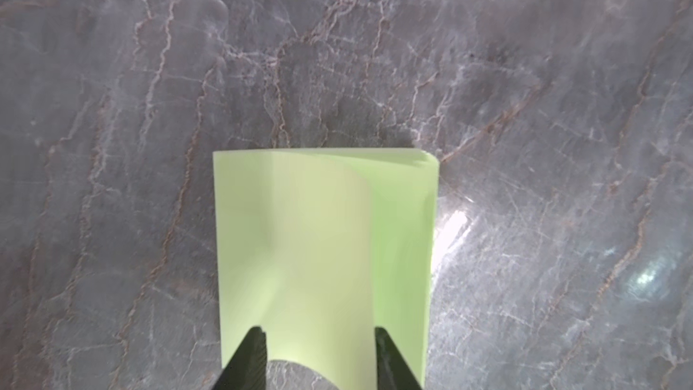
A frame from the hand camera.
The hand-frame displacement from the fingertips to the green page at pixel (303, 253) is 0.3 cm to the left, 0.4 cm up and 3.3 cm forward.
